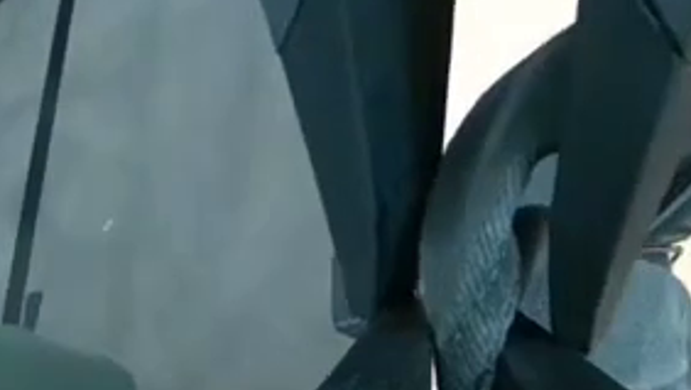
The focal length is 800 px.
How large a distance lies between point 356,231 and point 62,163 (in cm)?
222.1

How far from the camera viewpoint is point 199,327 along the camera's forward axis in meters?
1.702

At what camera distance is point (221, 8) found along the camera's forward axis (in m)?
2.053

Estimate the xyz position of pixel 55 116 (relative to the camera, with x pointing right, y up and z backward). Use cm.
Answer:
(-82.2, 22.3, -229.3)

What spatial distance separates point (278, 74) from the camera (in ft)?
6.068

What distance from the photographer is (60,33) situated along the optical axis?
96.36 inches

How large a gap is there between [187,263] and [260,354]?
0.317 meters

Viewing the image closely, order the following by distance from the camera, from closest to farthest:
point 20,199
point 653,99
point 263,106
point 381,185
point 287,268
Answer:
point 653,99 → point 381,185 → point 287,268 → point 263,106 → point 20,199

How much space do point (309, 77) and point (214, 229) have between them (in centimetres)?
170.1

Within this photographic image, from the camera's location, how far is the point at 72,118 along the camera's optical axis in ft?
7.334

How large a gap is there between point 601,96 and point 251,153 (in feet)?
5.699

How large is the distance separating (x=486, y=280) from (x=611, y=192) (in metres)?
0.018

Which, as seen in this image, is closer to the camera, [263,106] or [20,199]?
[263,106]

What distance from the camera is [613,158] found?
0.088 meters

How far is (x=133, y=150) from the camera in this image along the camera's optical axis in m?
2.043

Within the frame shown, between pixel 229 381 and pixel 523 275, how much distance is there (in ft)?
5.169

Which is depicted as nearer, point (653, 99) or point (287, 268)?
point (653, 99)

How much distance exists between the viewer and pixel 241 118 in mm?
1862

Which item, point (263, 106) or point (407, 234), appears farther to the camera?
point (263, 106)

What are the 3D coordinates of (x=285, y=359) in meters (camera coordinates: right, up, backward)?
(-0.114, -0.318, -1.549)

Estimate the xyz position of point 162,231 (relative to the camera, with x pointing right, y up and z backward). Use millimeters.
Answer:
(-421, -85, -1869)

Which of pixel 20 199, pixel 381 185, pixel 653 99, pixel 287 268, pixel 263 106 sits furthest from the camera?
pixel 20 199

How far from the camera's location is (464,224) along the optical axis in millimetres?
96
